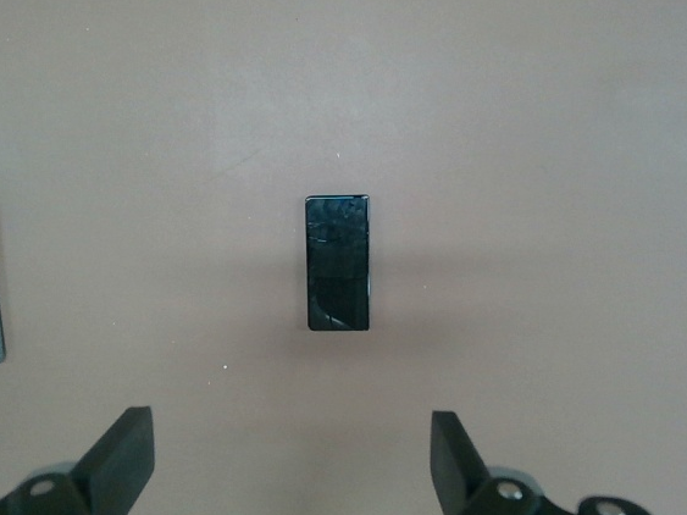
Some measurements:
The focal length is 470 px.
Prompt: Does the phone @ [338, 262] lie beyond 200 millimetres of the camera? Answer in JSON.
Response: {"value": true}

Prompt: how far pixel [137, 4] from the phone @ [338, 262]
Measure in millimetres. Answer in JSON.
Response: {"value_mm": 360}

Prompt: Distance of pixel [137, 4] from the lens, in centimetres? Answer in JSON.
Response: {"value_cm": 49.7}

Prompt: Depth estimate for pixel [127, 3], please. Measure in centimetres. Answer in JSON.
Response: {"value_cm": 49.7}

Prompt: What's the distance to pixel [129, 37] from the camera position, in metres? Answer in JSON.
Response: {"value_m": 0.502}

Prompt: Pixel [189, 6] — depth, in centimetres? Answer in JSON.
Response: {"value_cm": 49.9}

